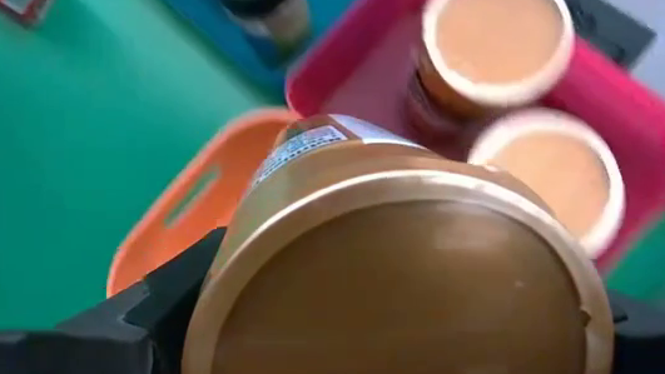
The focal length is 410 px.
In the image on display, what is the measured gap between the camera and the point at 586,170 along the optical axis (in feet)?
0.55

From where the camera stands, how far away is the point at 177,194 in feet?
0.71

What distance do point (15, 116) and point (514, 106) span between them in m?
0.35

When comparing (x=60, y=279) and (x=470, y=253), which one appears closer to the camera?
(x=470, y=253)

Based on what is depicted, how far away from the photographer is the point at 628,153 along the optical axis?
0.25 metres

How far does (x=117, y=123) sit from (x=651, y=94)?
13.59 inches

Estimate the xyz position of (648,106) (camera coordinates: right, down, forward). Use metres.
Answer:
(0.173, -0.044, 0.229)

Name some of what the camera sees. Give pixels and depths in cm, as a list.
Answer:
- tan-topped round jar [393,275]: 5.9 cm
- lid [408,299]: 6.0 cm
- pink tray [646,136]: 23.6 cm

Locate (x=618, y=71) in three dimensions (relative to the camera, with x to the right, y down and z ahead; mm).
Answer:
(158, -64, 231)

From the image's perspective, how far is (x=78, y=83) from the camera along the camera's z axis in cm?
30.4

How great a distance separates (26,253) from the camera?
294mm

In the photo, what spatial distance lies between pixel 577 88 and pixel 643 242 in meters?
0.11

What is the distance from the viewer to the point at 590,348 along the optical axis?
6.4 cm

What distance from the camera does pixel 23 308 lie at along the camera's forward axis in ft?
0.95

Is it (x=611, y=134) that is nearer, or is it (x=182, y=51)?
(x=611, y=134)

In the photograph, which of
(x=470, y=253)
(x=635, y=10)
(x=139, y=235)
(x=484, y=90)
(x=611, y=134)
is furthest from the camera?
(x=635, y=10)

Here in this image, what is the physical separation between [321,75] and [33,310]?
0.28 meters

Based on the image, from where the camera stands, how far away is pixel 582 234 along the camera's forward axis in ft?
0.54
